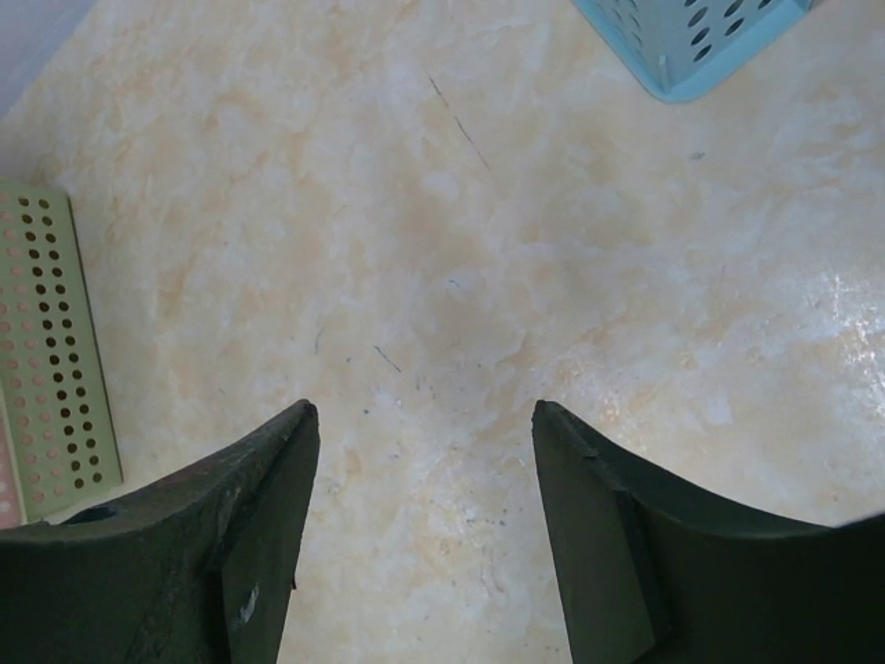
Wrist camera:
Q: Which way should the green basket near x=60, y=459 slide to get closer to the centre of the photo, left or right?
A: right
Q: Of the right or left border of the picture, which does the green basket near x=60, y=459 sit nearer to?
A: left
